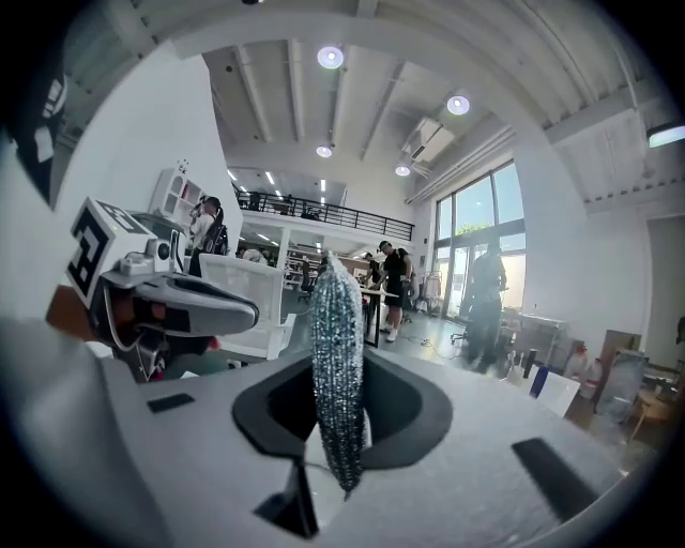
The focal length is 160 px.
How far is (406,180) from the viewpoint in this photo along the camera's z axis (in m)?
5.671

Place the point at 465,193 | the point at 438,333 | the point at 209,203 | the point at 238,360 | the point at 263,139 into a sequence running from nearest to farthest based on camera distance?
the point at 238,360 → the point at 209,203 → the point at 438,333 → the point at 465,193 → the point at 263,139

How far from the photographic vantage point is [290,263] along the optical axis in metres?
5.548

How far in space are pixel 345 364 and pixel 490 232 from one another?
16.005 feet

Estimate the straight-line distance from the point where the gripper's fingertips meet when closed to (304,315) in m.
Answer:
3.366

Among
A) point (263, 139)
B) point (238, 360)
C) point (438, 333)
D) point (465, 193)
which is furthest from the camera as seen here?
point (263, 139)

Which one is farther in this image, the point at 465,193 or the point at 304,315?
the point at 465,193

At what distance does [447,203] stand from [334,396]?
6.285 metres

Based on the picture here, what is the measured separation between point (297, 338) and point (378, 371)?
7.885ft

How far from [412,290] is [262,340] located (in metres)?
2.477

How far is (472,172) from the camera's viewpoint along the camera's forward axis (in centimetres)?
332.4

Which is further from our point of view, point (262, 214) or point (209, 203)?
point (262, 214)

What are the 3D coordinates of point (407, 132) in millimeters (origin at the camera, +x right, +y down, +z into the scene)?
(1931, -4216, 3888)

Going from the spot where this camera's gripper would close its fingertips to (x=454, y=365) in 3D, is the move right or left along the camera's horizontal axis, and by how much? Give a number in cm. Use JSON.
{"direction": "right", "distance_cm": 149.2}

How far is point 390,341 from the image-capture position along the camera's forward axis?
2381 mm

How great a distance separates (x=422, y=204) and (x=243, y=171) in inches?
279.72

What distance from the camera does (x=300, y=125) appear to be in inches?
165.56

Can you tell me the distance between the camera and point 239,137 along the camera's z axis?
4.371 m

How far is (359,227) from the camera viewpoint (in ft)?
19.687

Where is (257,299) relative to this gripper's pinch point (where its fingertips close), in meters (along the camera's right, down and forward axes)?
(-0.448, 0.106, 0.665)

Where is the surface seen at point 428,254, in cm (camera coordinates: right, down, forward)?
(292.0, -50.4, 520.2)

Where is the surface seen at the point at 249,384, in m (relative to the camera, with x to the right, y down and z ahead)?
(-0.039, 0.047, 0.052)

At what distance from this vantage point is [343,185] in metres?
5.611

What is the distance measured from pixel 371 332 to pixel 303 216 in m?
4.950

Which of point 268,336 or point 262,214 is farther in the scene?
point 262,214

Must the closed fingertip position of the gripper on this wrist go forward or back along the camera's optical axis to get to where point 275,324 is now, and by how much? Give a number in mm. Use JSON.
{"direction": "forward", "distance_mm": 709}

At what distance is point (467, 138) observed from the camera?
298.3 centimetres
